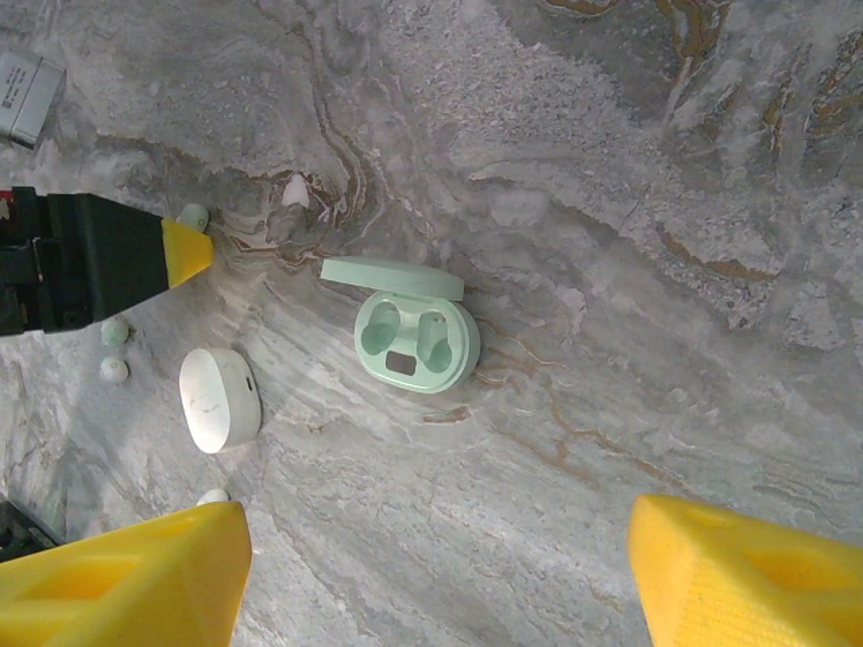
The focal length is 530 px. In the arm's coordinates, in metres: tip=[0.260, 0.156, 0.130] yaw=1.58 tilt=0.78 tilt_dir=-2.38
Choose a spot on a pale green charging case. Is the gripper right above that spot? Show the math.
Pale green charging case: at (414, 337)
Going straight down, the gripper lands at: (619, 444)
Offset right in the image ≈ -0.074 m
Offset up in the image ≈ 0.042 m
Image right, in the arm's axes = (cos(yaw), sin(yaw)) = (cos(1.58), sin(1.58)) = (-0.009, 1.000)
Image up, in the arm's axes = (-sin(yaw), cos(yaw)) = (-1.000, -0.009)
Move = offset right * image right + offset up * image up = -0.074 * (-0.009, 1.000) + 0.042 * (-1.000, -0.009) = (-0.041, -0.074) m
New position = tip + move = (0.260, 0.156) + (-0.041, -0.074) = (0.219, 0.082) m
Length of the move = sqrt((-0.041)^2 + (-0.074)^2) = 0.085 m
Lined up (within 0.02 m)? 0.085 >= 0.02, so no
